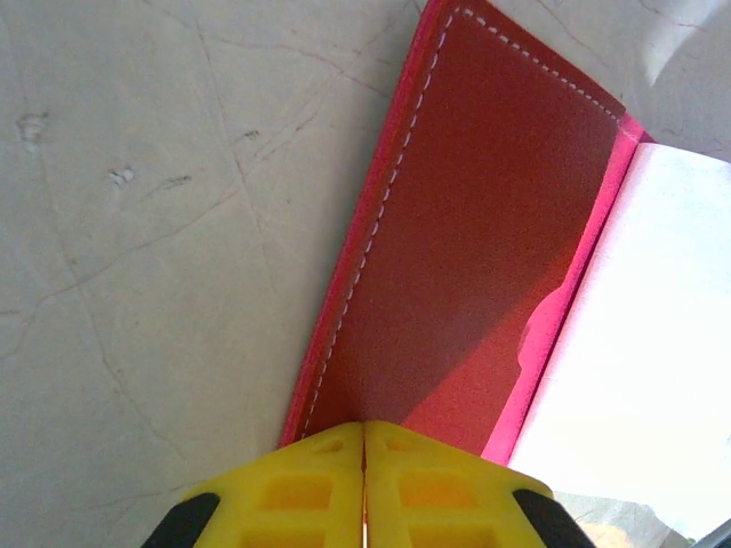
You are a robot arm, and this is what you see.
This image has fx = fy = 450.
which farther the spot at pixel (591,125) or the spot at pixel (692,270): The spot at pixel (692,270)
the spot at pixel (331,24)/the spot at pixel (653,145) farther from lens: The spot at pixel (653,145)
the spot at pixel (249,361) camera range: 76mm
distance from camera to the spot at pixel (190,343): 69mm
lens-to-spot at pixel (346,413) distance: 87mm
the spot at pixel (591,125) → the spot at pixel (653,145) length: 27mm
